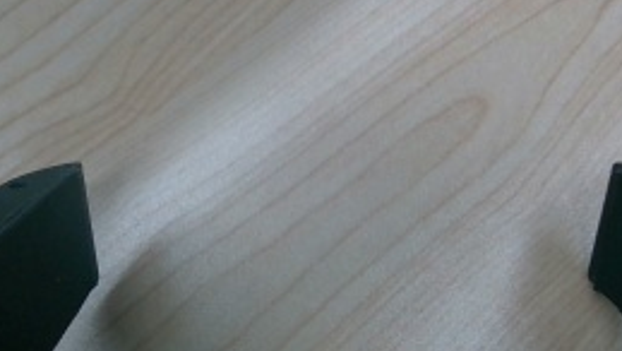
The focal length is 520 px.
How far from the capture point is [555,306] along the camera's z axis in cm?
10.8

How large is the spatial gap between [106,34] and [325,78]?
5.7 centimetres

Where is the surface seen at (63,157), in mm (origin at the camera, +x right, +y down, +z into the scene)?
(-58, -4, 121)

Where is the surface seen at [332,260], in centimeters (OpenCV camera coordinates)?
(0.5, 1.8, 11.2)

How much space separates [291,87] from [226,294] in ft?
0.166

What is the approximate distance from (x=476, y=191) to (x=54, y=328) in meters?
0.087

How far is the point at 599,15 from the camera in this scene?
0.430 ft

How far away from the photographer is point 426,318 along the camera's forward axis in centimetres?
10.8

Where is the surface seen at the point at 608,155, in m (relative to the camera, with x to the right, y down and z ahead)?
(0.067, -0.005, 0.119)

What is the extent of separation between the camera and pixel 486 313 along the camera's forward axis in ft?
0.353

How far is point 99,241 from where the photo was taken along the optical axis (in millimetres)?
115

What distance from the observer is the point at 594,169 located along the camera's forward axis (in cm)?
11.8

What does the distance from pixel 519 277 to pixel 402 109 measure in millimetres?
45

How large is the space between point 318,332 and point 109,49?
0.282ft

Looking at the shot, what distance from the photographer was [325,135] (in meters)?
0.122

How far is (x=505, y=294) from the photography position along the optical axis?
109mm

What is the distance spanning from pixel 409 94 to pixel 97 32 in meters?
0.080

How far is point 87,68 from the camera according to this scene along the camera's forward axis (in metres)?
0.129
